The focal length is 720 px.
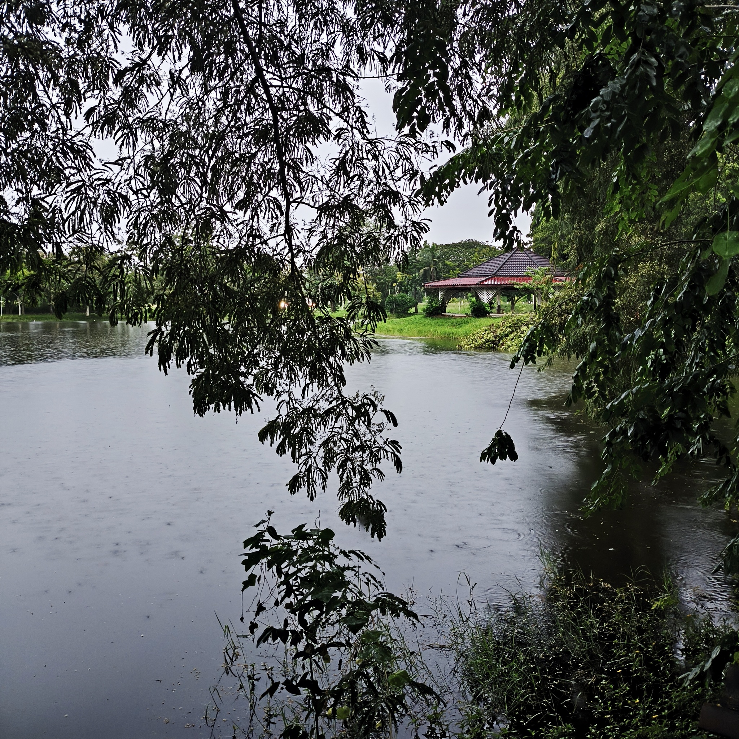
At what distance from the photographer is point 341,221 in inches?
134

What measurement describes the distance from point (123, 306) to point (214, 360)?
0.43 metres

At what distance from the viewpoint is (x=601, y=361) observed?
2.82 meters

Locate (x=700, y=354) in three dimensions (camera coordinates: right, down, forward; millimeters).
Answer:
(1258, -57, 2738)

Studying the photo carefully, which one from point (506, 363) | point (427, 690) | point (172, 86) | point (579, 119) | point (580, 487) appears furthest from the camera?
point (506, 363)

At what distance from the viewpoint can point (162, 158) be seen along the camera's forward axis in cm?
304

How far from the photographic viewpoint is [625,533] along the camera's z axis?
600 centimetres

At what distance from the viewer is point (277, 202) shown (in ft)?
11.0

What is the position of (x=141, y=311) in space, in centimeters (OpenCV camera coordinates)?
(-96, -24, 304)

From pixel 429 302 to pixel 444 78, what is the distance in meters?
30.2

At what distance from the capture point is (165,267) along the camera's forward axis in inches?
117

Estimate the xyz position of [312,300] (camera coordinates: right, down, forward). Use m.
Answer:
(-0.27, -0.33, 3.46)

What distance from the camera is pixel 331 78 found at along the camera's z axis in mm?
3387

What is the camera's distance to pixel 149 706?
3.76 metres

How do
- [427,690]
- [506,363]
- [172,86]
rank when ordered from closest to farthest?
[427,690] → [172,86] → [506,363]

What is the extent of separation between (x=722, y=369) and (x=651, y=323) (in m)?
0.38

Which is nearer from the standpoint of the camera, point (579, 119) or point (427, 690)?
point (579, 119)

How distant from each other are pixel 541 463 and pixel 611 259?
6.03m

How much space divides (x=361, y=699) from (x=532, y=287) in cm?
801

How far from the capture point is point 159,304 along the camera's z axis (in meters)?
3.10

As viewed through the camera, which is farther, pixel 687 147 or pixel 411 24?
pixel 687 147

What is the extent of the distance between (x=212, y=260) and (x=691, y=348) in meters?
2.01

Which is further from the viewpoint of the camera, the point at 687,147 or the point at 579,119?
the point at 687,147
